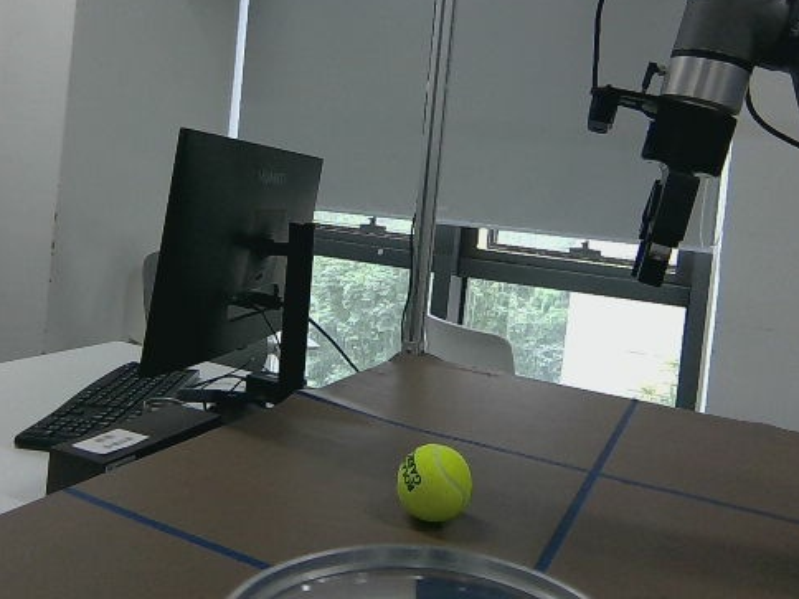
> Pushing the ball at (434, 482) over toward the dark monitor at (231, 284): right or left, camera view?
left
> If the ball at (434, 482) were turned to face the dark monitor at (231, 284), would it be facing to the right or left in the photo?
left
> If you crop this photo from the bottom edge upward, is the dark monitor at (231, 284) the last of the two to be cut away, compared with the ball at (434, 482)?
yes
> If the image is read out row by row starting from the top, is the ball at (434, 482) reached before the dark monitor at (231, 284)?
no
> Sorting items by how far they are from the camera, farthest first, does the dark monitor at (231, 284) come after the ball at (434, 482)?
no
